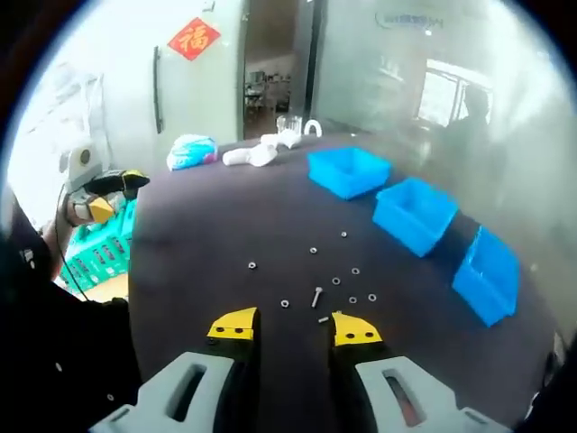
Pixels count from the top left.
> What's the depth of the surface at (261,246) in this frame in cm?
About 24.6cm
> What's the depth of the surface at (216,329) in this frame in cm?
About 7.6cm
> What's the depth of the surface at (252,282) in this frame in cm?
About 20.4cm
> What's the depth of the surface at (422,88) in this frame in cm?
About 34.9cm
> What's the depth of the surface at (284,330) in this frame in cm?
About 16.4cm
> What's the depth of the surface at (389,192) in this frame in cm?
About 29.1cm
> Tell me the distance between the surface at (284,330) and the surface at (422,88). Use cm.
About 62.5cm
> How far do you reckon the surface at (261,246) is from the surface at (252,282) in cm?
About 5.6cm
